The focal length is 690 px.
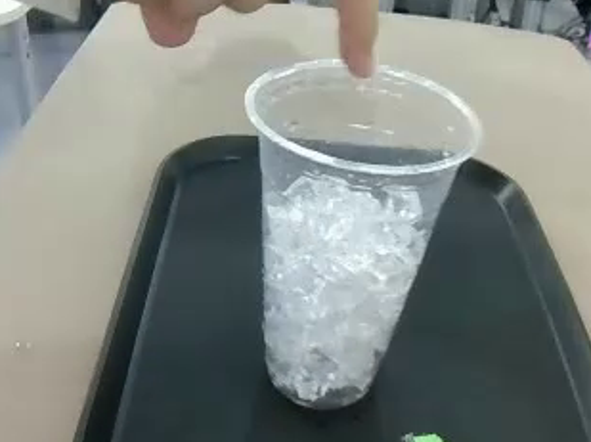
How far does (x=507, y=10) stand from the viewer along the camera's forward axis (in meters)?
2.551

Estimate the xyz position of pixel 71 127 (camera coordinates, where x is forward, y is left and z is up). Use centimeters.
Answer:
(55.4, 18.5, 8.1)

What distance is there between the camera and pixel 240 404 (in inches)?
13.10

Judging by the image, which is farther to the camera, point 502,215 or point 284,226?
point 502,215

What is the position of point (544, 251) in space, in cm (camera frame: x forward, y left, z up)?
(44.1, -16.6, -1.8)

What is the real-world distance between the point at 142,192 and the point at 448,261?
0.216m

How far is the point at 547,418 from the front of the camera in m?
0.346

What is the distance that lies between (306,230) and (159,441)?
0.419 ft

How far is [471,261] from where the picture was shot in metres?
0.449

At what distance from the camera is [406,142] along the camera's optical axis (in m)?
0.301

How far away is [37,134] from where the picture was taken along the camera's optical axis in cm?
53.8

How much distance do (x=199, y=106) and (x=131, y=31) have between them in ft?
0.687

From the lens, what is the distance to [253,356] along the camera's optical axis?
0.361 m

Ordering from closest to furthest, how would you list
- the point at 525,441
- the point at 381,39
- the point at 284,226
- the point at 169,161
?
the point at 284,226, the point at 525,441, the point at 169,161, the point at 381,39

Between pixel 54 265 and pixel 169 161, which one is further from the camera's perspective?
pixel 169 161

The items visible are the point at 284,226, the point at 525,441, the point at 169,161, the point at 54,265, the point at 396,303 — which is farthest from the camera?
the point at 169,161

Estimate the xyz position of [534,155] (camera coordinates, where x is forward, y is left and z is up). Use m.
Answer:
(0.582, -0.210, 0.059)

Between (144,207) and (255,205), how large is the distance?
0.077 metres

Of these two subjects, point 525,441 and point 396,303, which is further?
point 525,441

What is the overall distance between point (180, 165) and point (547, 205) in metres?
0.283

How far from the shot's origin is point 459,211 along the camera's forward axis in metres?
0.496

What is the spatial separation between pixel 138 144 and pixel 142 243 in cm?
15.3

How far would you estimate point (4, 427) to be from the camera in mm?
304
